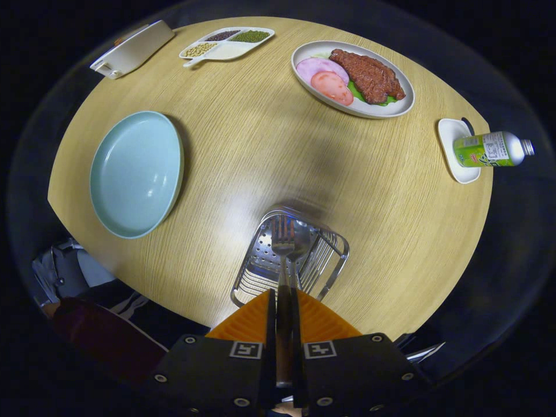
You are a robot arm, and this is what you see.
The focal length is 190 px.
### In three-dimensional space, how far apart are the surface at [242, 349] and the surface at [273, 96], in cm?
29.7 centimeters

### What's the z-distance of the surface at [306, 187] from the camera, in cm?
23.5 centimeters

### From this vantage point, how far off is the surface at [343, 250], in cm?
24.3 centimeters

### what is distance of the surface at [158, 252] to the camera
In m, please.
0.245 meters

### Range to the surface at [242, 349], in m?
0.059 meters

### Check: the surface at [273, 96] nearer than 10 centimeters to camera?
nope

